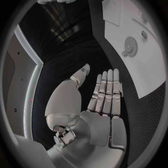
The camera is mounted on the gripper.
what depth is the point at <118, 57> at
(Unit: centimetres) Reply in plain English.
Estimated at 17.7 centimeters.
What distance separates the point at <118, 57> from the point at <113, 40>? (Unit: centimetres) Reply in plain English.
6.9 centimeters or so.
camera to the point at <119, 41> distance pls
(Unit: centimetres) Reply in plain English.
It's roughly 13.3 centimeters from the lens.
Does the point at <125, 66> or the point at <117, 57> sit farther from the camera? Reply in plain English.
Probably the point at <117, 57>.
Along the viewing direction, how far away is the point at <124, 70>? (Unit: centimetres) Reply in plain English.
Its depth is about 15.6 centimeters.
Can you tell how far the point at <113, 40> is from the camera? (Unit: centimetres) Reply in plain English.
Close to 16.3 centimeters.
